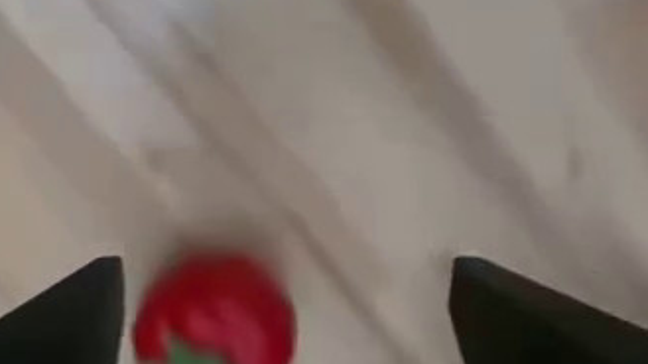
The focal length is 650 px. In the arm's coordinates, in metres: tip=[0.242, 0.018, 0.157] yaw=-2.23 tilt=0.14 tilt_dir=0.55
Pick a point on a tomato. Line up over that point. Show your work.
Tomato: at (213, 327)
Going straight down, the gripper lands at: (323, 106)
Gap right in the picture ≈ -0.037 m
Gap up in the picture ≈ -0.074 m
Picture right, in the arm's axes = (cos(yaw), sin(yaw)) = (cos(-2.23), sin(-2.23)) = (-0.612, -0.790)
Picture up, in the arm's axes = (-sin(yaw), cos(yaw)) = (0.790, -0.612)
Move = gap right · picture right + gap up · picture up = -0.037 · (-0.612, -0.790) + (-0.074) · (0.790, -0.612) = (-0.036, 0.075) m
Goal = tip + move = (0.242, 0.018) + (-0.036, 0.075) = (0.206, 0.093) m
Length of the move = √((-0.036)² + 0.075²) = 0.083 m
Lined up to begin with (within 0.02 m)? 0.083 ≥ 0.02, so no
